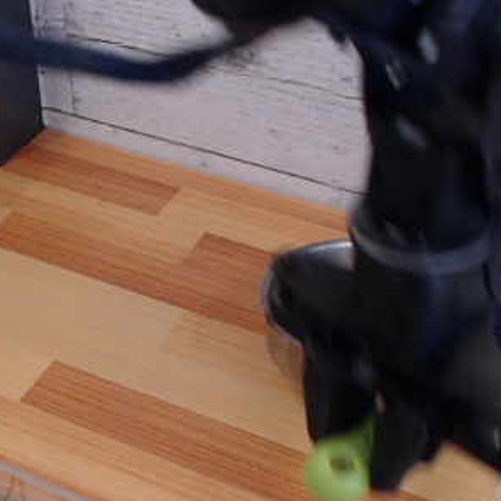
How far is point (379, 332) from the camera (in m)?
0.32
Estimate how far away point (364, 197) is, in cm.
29.1
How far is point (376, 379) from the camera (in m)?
0.34
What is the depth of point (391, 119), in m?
0.27
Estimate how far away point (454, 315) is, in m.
0.31
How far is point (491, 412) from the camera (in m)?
0.30
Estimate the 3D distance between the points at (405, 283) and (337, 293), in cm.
4.3
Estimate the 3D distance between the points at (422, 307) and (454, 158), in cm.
5.1
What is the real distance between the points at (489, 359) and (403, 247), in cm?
5.6
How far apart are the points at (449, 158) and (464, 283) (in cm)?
5.6
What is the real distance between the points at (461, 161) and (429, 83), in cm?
3.1
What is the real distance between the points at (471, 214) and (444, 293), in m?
0.03
